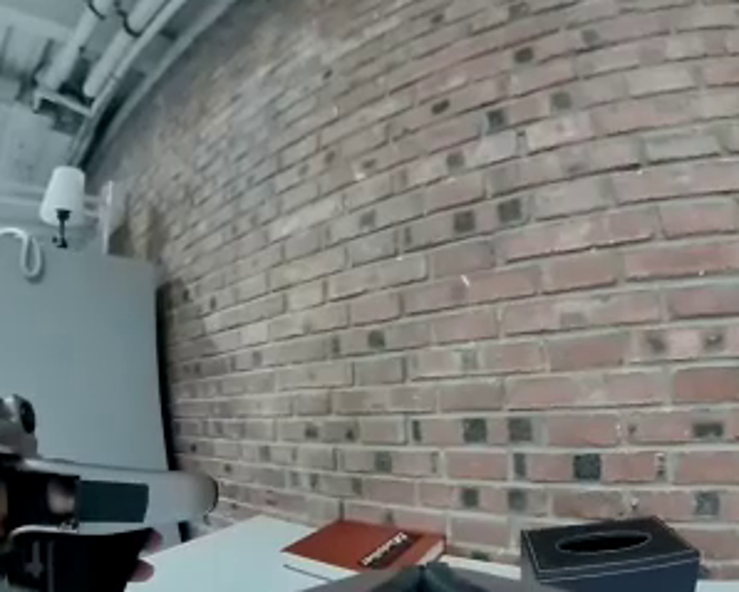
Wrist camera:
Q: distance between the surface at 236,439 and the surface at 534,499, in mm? 743 millimetres
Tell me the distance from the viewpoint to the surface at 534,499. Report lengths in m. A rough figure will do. 0.47 metres
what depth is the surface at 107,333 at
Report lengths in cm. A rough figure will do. 98 centimetres
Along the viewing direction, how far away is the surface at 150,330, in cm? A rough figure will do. 108 centimetres
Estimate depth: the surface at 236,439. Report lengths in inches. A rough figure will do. 36 inches
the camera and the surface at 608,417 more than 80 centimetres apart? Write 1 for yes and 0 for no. 0
